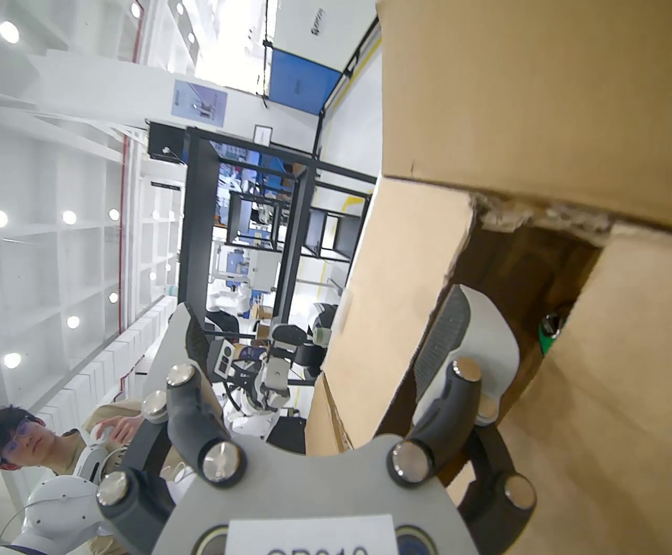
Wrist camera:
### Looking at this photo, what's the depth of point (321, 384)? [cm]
About 30cm.

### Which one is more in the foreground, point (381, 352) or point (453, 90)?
Point (453, 90) is the nearer one.

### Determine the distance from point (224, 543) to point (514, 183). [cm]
13cm or so.

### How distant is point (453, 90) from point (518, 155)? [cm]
Straight line: 5cm.

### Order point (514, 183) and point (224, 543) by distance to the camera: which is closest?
Point (224, 543) is closer.

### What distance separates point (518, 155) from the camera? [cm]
Depth: 9cm.

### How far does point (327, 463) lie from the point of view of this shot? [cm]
Roughly 6cm.

